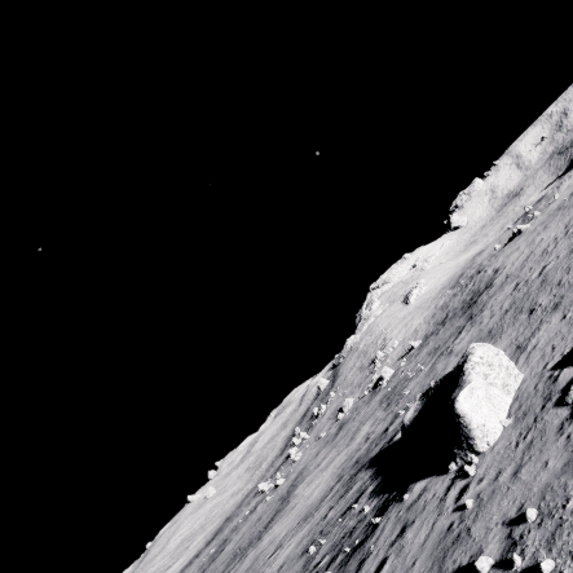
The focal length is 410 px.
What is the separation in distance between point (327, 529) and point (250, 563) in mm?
11906

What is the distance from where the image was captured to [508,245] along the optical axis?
2300 inches

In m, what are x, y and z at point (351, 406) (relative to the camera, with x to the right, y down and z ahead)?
(9.67, 17.76, 58.20)

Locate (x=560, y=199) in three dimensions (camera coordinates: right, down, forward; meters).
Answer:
(37.18, -11.52, 53.20)

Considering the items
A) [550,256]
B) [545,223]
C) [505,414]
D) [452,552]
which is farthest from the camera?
[545,223]

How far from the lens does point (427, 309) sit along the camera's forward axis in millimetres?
72866

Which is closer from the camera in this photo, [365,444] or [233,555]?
[365,444]

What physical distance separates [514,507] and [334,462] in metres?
27.6

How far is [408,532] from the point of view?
11889 millimetres

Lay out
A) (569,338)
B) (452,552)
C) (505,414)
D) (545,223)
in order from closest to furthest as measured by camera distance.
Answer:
(452,552)
(505,414)
(569,338)
(545,223)

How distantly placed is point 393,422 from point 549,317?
45.9ft

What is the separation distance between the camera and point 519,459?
999 centimetres

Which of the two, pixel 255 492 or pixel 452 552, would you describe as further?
pixel 255 492

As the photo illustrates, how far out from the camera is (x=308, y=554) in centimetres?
1866

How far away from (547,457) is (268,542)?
25.5m

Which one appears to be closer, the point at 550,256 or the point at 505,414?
the point at 505,414

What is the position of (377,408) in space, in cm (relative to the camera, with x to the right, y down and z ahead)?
(907, 1213, 3906)

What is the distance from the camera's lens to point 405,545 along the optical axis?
11330 mm

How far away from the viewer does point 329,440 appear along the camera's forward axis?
4921 cm

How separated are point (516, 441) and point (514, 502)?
8.85 feet

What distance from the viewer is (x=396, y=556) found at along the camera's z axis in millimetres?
11207

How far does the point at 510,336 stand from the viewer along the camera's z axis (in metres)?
21.7

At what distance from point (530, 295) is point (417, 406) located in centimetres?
1191
